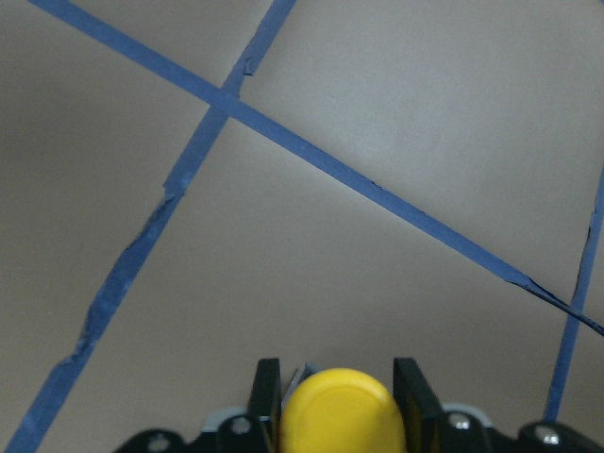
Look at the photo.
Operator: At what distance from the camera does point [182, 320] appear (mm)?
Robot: 190 millimeters
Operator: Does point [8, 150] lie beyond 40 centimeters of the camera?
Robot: no
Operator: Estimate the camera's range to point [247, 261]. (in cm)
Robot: 20.4 centimeters
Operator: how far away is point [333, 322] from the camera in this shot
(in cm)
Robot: 21.3 centimeters
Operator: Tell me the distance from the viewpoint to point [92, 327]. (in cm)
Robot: 17.8 centimeters
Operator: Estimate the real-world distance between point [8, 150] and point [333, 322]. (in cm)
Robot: 15.9 centimeters
